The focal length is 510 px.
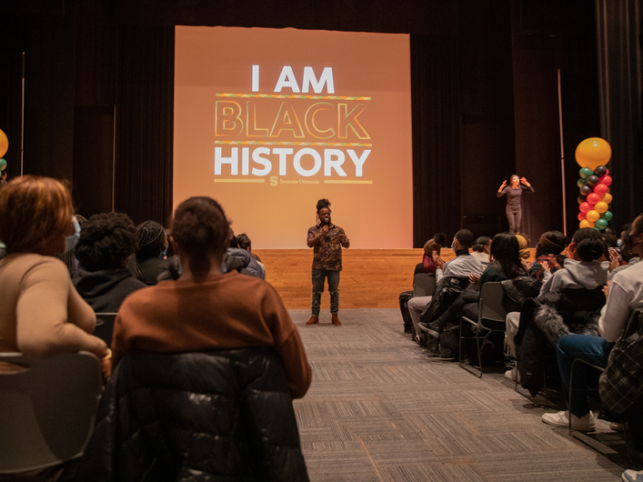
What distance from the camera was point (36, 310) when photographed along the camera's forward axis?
1.09m

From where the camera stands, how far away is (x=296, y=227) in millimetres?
9111

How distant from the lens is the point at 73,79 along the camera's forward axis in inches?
338

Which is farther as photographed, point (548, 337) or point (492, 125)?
point (492, 125)

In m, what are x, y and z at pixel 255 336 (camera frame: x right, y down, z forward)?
(-0.14, 0.20, 1.09)

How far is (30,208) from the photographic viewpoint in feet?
4.05

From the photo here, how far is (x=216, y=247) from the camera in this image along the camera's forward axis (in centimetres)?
116

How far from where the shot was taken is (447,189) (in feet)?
32.5

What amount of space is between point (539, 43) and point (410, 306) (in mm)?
6945

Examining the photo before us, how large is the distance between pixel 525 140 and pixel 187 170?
6.15 m

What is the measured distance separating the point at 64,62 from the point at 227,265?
7.82 meters

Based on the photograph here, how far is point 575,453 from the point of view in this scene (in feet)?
7.43

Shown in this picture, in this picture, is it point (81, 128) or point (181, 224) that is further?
point (81, 128)

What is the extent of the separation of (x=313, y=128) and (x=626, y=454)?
735 centimetres

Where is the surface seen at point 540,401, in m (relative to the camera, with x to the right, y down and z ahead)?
(1.29, 0.94, 3.01)

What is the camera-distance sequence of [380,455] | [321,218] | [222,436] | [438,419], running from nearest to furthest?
[222,436]
[380,455]
[438,419]
[321,218]

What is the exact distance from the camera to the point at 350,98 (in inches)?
361

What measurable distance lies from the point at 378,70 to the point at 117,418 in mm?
9258

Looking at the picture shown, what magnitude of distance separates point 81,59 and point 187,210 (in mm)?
9310

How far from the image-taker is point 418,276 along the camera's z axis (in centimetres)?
473

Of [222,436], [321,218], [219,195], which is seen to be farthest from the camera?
[219,195]

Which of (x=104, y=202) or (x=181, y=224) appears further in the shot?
(x=104, y=202)

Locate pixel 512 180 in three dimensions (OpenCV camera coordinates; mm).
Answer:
(3272, -1037, 8762)
